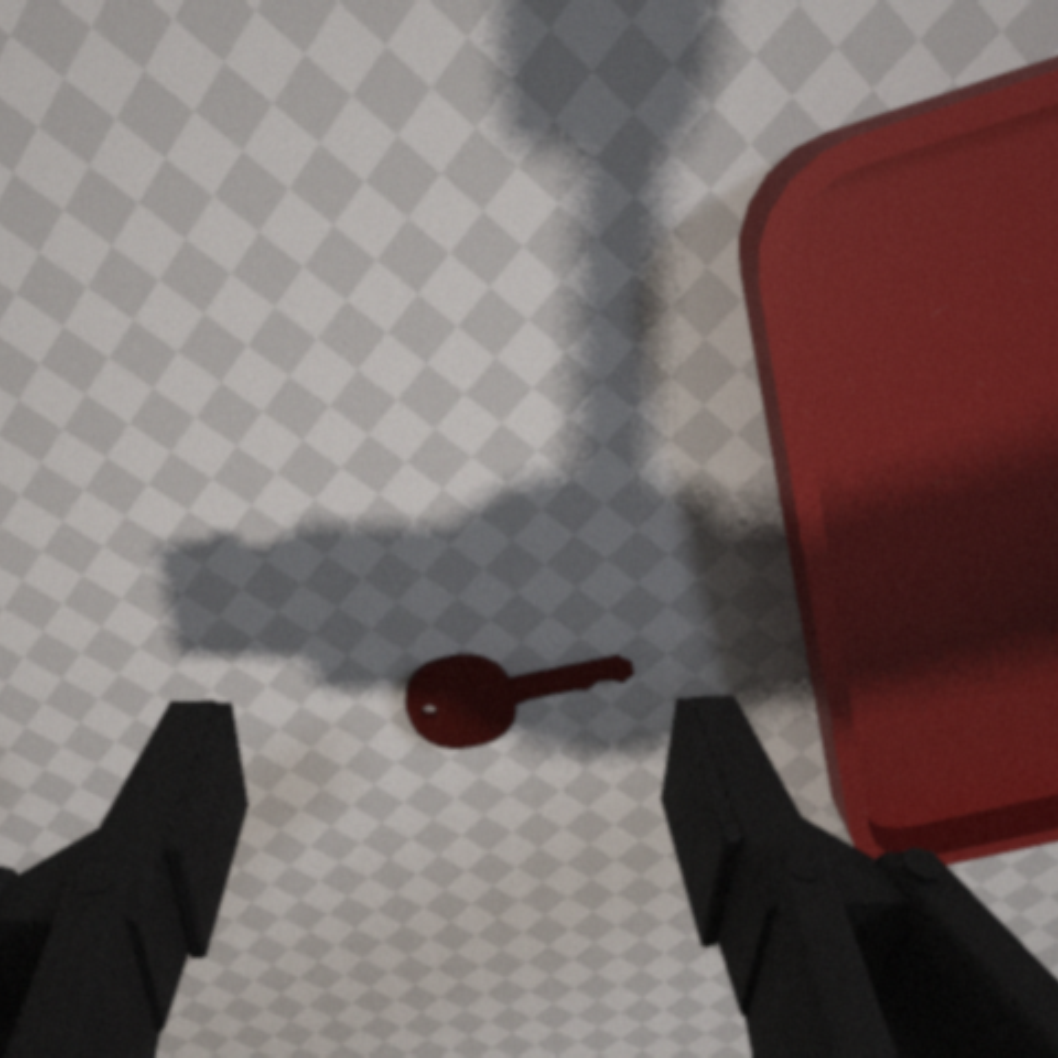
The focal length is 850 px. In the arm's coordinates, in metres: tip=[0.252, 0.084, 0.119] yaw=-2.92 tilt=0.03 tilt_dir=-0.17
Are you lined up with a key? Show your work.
Key: pixel (490, 695)
Spot straight below the gripper: (462, 582)
Offset right in the picture ~ 0.006 m
Offset up in the picture ~ -0.029 m
Picture right, in the arm's axes = (cos(yaw), sin(yaw)) = (cos(-2.92), sin(-2.92)) = (-0.976, -0.220)
Picture up, in the arm's axes = (-sin(yaw), cos(yaw)) = (0.220, -0.976)
Move = offset right * picture right + offset up * picture up = 0.006 * (-0.976, -0.220) + (-0.029) * (0.220, -0.976) = (-0.012, 0.027) m
New position = tip + move = (0.252, 0.084) + (-0.012, 0.027) = (0.240, 0.111) m
Distance to move = sqrt((-0.012)**2 + 0.027**2) = 0.030 m
Lined up (within 0.02 m)? 0.030 >= 0.02, so no
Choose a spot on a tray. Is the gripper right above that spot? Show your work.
Tray: pixel (995, 446)
Spot straight below the gripper: (462, 582)
Offset right in the picture ~ 0.108 m
Offset up in the picture ~ 0.036 m
Picture right, in the arm's axes = (cos(yaw), sin(yaw)) = (cos(-2.92), sin(-2.92)) = (-0.976, -0.220)
Picture up, in the arm's axes = (-sin(yaw), cos(yaw)) = (0.220, -0.976)
Move = offset right * picture right + offset up * picture up = 0.108 * (-0.976, -0.220) + 0.036 * (0.220, -0.976) = (-0.097, -0.059) m
New position = tip + move = (0.252, 0.084) + (-0.097, -0.059) = (0.155, 0.025) m
Distance to move = sqrt((-0.097)**2 + (-0.059)**2) = 0.114 m
Lined up (within 0.02 m)? 0.114 >= 0.02, so no
